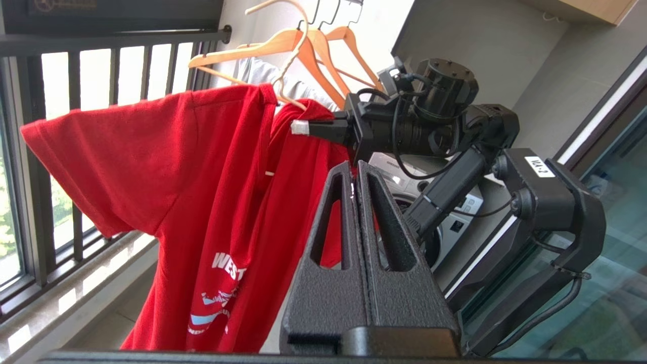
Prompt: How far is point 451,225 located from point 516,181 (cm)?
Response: It comes to 119.5 centimetres.

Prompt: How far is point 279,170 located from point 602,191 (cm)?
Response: It comes to 132.9 centimetres.

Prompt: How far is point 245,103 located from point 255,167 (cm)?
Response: It comes to 6.1 centimetres.

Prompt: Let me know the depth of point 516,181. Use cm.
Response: 22.9 centimetres or so.

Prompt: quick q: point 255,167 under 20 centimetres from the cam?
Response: No

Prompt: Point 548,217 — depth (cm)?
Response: Around 19.3 centimetres.

